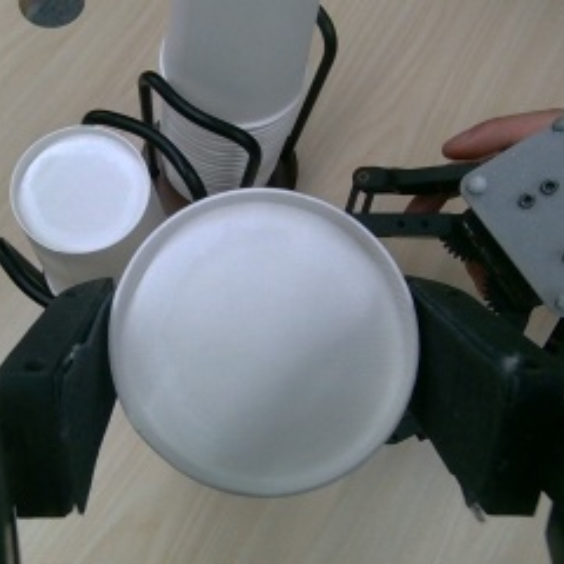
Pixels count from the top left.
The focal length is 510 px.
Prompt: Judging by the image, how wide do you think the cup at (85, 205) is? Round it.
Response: Approximately 2 inches.

